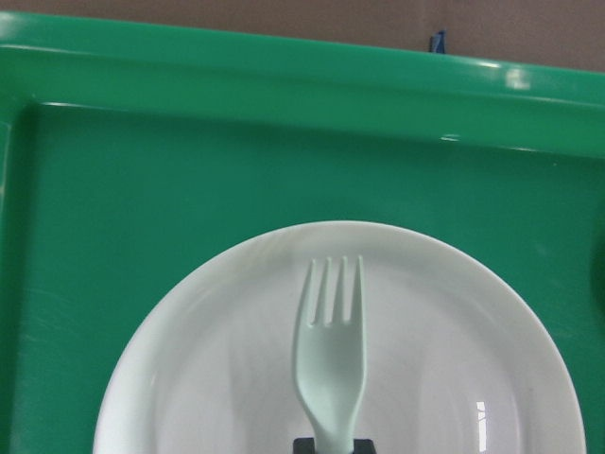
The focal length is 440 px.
Question: How far is the spot at [543, 239] from where the picture was taken? Roughly is fine. Say it as you would aloud.
Answer: nineteen centimetres

Question: Give me the depth of the spot at [569, 157]. Roughly is fine. Say it as you would aloud.
Answer: nineteen centimetres

Question: Give me the range from the camera to the spot at [517, 277]. Roughly is fine. Say it as you would aloud.
Answer: nineteen centimetres

Question: Tell me the distance from the viewpoint to the spot at [203, 149]. Roughly is fine. Say it as you would aloud.
Answer: nineteen centimetres

Question: What distance is the spot at [525, 136] from the camera at? Roughly is fine. Say it as you would aloud.
Answer: eighteen centimetres

Question: For this image, determine the depth of the spot at [328, 130]. Roughly is fine. Say it as you would aloud.
Answer: nineteen centimetres

